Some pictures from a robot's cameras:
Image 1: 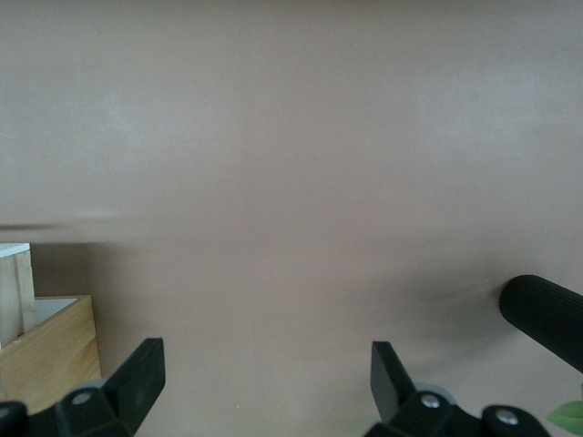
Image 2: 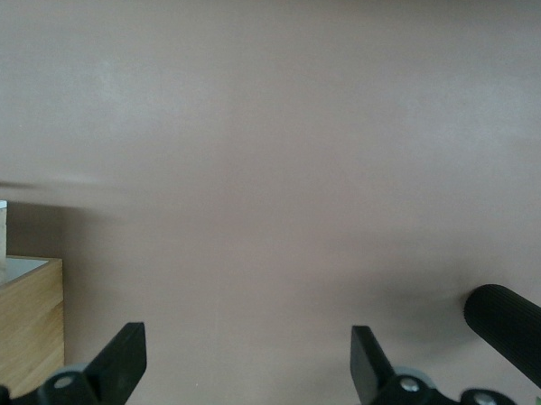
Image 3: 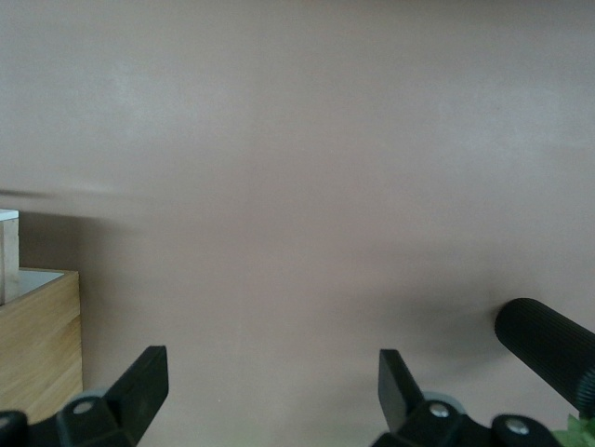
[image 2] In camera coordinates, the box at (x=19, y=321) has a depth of 0.489 m.
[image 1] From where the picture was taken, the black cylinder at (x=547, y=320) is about 0.489 m away.
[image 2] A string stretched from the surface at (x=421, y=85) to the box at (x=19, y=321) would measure 0.688 m.
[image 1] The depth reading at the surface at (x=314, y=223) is 0.574 m.
